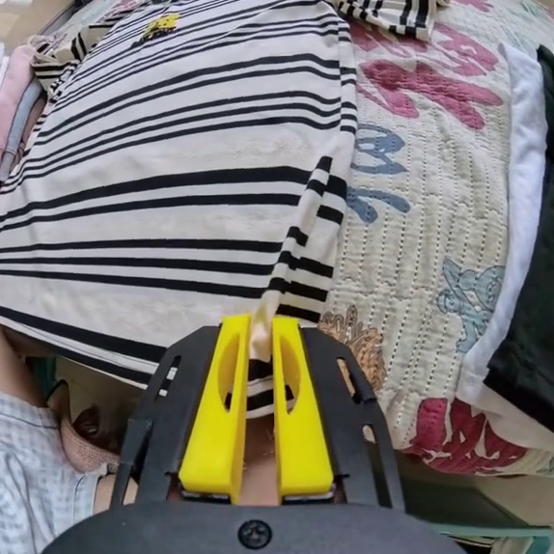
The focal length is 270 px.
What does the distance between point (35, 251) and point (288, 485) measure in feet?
1.209

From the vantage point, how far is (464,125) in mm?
204

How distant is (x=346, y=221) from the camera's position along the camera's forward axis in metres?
0.200

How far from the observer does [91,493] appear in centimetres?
23.6

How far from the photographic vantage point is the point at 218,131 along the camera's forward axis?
230 mm

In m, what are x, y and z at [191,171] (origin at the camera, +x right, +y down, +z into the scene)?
(-0.072, -0.094, 0.225)

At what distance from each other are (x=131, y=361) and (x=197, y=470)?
174mm

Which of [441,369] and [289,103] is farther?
[289,103]

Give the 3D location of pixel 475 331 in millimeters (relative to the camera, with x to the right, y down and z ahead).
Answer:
(146, 33, 168)

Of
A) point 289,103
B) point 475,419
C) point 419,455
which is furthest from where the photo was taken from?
point 289,103

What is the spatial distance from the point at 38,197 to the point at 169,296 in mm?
276

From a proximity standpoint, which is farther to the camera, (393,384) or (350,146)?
(350,146)

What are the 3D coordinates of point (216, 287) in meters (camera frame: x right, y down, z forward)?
(-0.044, 0.007, 0.197)

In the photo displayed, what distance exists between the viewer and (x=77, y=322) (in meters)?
0.214

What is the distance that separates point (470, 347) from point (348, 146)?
0.180 meters

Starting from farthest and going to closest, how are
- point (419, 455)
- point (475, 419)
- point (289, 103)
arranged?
point (289, 103)
point (419, 455)
point (475, 419)

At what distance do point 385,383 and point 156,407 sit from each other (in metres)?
0.158

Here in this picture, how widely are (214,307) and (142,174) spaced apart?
0.154 metres

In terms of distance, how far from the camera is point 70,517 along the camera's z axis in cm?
20.4

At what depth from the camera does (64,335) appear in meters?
0.215

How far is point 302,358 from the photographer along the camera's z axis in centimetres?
9.2

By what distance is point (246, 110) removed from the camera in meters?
0.230

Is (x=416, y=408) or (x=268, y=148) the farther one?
(x=268, y=148)
